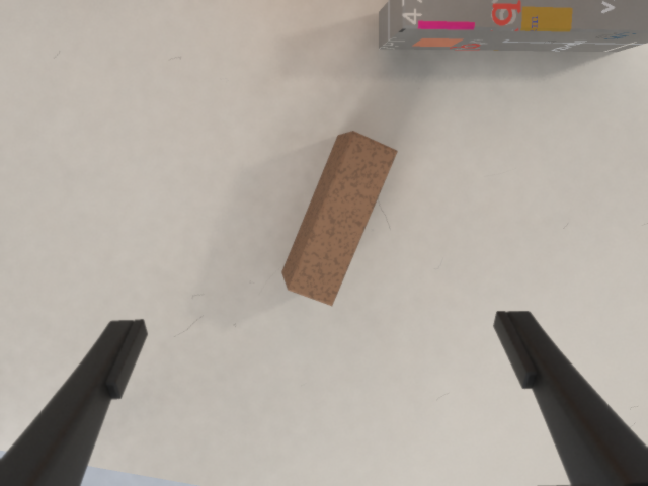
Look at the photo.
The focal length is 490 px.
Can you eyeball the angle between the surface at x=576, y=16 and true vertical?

90°

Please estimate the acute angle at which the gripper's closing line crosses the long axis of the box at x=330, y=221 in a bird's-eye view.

66°

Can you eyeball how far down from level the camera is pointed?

77°

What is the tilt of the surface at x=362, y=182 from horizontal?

0°

